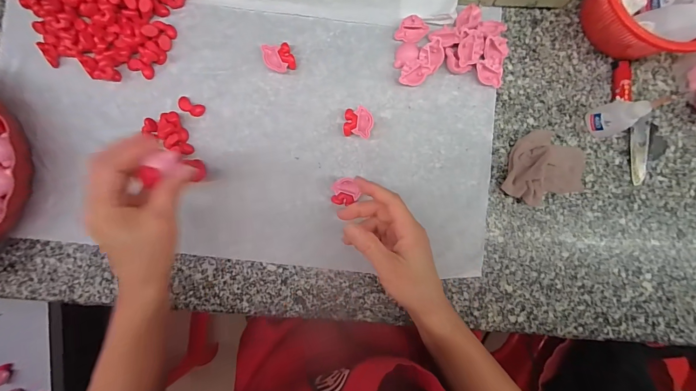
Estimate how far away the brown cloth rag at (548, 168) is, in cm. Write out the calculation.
Edge pixels: (500, 186), (583, 186)
True size ≈ 9.5 cm
Apparent size = 583 - 500 = 83 px
Focal length ≈ 320 px
Depth = focal length · true size / apparent size = 320 · 9.5 / 83 = 36.6 cm
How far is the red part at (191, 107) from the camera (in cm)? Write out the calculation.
Edge pixels: (178, 100), (204, 113)
True size ≈ 3.5 cm
Apparent size = √((204 - 178)² + (113 - 100)²) = 29 px
Depth = focal length · true size / apparent size = 320 · 3.5 / 29 = 38.6 cm
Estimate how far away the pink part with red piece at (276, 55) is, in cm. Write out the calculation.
Edge pixels: (262, 57), (295, 57)
True size ≈ 3.8 cm
Apparent size = 295 - 262 = 33 px
Depth = focal length · true size / apparent size = 320 · 3.8 / 33 = 36.8 cm
